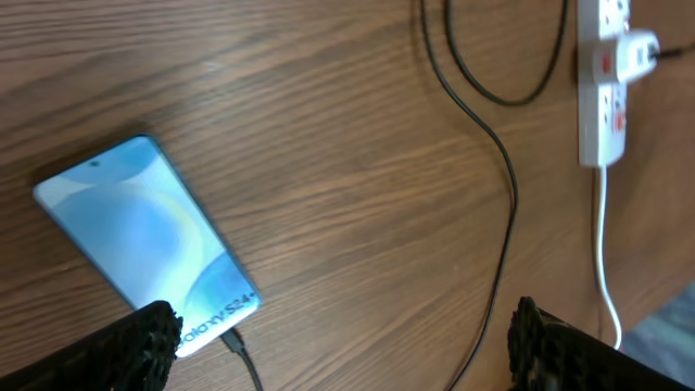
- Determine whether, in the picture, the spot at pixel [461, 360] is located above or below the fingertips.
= below
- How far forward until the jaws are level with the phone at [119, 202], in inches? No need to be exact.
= 5
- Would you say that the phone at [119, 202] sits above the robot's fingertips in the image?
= yes
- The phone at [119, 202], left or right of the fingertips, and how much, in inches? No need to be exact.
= left 6
